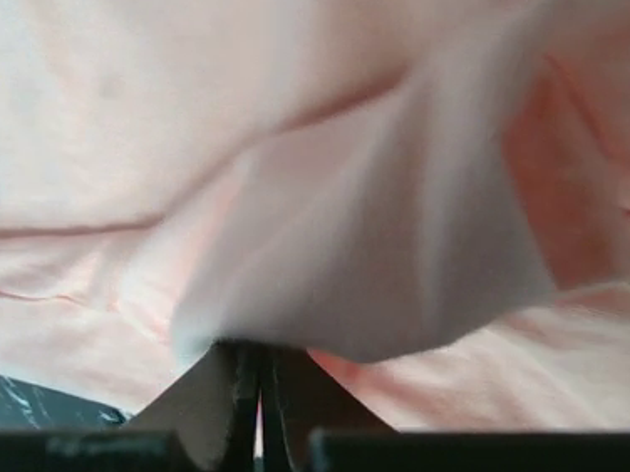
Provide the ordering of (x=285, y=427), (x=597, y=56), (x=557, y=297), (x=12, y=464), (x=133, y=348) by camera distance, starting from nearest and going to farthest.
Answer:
1. (x=12, y=464)
2. (x=285, y=427)
3. (x=597, y=56)
4. (x=557, y=297)
5. (x=133, y=348)

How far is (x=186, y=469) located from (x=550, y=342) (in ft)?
0.379

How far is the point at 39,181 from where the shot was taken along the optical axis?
23.9cm

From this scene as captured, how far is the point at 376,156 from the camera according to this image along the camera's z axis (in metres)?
0.126

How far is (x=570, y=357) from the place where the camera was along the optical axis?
0.459 ft

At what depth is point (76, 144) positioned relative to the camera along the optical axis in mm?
210

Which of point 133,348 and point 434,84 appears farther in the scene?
point 133,348

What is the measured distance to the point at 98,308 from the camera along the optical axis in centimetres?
26.2

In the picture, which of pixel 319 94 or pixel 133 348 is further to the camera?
pixel 133 348

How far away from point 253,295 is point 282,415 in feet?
0.176

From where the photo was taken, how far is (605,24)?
10.4cm

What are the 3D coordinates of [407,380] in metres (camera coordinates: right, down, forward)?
(0.024, 0.038, 0.175)

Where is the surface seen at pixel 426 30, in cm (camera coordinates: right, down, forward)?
(2.1, -3.8, 12.4)

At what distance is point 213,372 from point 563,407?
89 mm

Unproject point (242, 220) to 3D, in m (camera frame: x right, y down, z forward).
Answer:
(-0.018, -0.004, 0.161)

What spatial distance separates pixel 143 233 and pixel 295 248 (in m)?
0.096

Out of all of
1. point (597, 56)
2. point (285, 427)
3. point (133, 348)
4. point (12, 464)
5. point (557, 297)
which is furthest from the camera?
point (133, 348)

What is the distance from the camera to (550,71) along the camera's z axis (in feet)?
0.365

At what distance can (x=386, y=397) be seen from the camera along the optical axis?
0.181 metres

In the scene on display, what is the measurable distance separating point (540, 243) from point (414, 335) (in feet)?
0.099

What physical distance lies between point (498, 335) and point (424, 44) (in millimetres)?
66

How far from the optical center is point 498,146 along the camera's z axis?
11.6cm

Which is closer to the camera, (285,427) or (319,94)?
(285,427)
